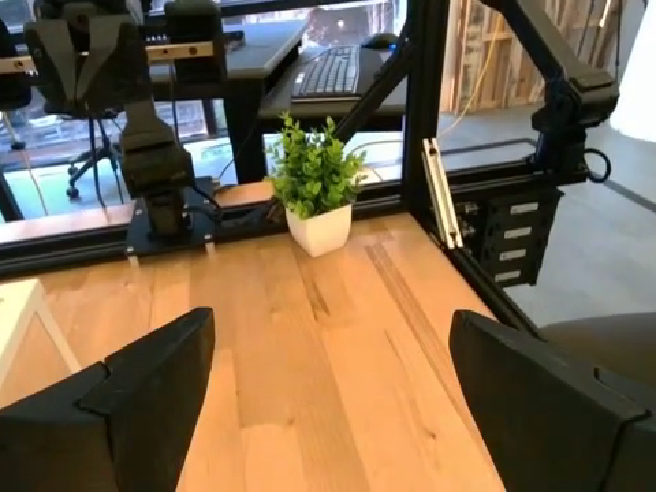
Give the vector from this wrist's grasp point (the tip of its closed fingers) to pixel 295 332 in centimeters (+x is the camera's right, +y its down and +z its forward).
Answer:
(-3.7, 7.6, 37.8)

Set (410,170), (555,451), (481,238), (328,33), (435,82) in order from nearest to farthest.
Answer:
1. (555,451)
2. (435,82)
3. (410,170)
4. (481,238)
5. (328,33)

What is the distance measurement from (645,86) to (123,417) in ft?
12.060

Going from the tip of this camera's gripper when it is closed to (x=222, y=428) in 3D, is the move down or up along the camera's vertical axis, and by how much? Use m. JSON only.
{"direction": "down", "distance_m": 0.145}

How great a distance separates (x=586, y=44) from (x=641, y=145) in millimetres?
1025

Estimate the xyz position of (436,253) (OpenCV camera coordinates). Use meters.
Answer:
(0.143, 0.010, 0.606)

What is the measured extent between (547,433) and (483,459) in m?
0.335

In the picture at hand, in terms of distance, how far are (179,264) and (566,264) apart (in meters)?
1.866

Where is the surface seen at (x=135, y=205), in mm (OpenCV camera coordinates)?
(-313, -66, 696)

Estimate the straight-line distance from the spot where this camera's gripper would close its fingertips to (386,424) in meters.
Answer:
0.318

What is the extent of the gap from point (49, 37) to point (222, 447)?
0.340 metres

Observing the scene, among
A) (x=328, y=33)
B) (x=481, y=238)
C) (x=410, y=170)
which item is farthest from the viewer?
(x=328, y=33)

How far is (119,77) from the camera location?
0.287 meters

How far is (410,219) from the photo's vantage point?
2.227 ft

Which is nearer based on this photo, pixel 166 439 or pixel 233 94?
pixel 166 439

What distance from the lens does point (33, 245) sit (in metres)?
0.625

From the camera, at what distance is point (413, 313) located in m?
0.510

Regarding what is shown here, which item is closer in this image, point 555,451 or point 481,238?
point 555,451

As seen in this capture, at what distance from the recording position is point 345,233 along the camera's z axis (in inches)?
23.76

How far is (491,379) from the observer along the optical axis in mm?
91

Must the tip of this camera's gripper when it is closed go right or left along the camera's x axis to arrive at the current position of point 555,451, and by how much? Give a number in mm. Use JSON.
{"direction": "right", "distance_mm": 36}

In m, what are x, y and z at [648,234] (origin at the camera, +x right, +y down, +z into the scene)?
(1.478, -0.053, 2.169)

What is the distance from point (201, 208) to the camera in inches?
25.38

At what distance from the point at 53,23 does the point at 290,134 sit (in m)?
0.301

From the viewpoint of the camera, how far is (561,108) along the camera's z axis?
27.09 inches

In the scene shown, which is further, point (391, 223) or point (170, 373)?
point (391, 223)

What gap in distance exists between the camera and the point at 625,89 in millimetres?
3068
